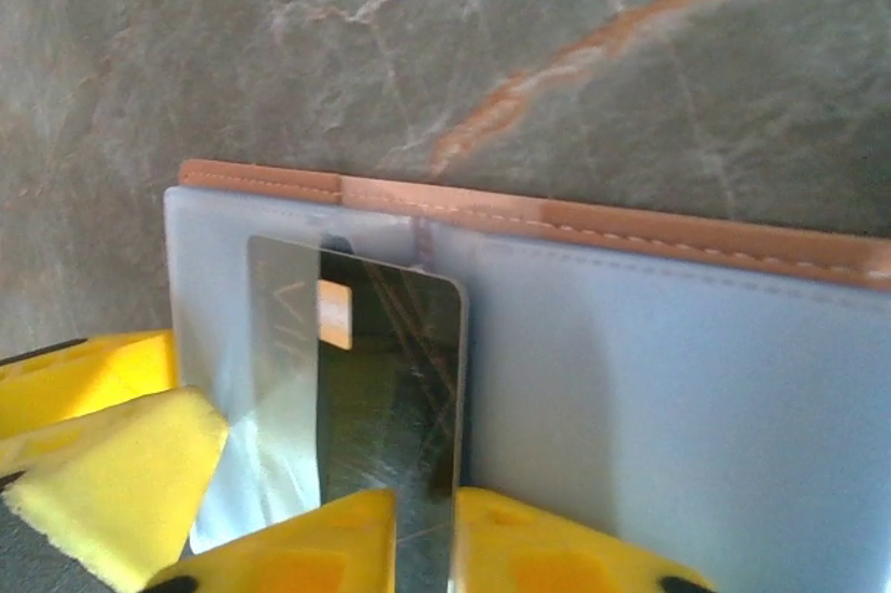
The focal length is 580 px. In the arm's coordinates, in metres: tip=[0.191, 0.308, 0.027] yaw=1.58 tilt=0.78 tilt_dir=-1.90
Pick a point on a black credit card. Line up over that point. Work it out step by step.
Black credit card: at (391, 378)
Spot straight below the gripper: (428, 515)
Error right in the picture ~ -0.008 m
Error up in the picture ~ 0.022 m
Picture right, in the arm's axes = (cos(yaw), sin(yaw)) = (cos(1.58), sin(1.58)) = (-0.009, 1.000)
Picture up, in the arm's axes = (-sin(yaw), cos(yaw)) = (-1.000, -0.009)
Move = error right * picture right + error up * picture up = -0.008 * (-0.009, 1.000) + 0.022 * (-1.000, -0.009) = (-0.022, -0.008) m
Target = tip + move = (0.191, 0.308) + (-0.022, -0.008) = (0.169, 0.300) m
Distance to move = sqrt((-0.022)**2 + (-0.008)**2) = 0.023 m
Already lined up (within 0.02 m)? 0.023 >= 0.02, so no
